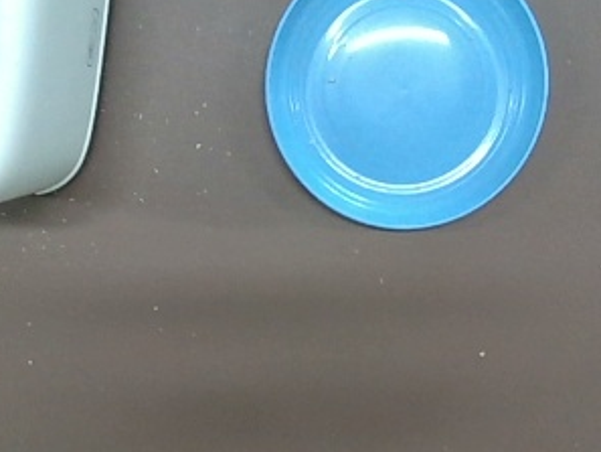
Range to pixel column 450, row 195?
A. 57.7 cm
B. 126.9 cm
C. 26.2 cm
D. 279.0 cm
A.
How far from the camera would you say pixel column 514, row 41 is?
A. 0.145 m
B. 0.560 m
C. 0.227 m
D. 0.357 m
B.
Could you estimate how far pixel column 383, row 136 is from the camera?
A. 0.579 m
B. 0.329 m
A.
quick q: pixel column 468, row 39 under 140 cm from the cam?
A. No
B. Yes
B.
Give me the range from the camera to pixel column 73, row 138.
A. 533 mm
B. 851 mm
A.
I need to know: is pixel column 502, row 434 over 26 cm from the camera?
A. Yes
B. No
A.
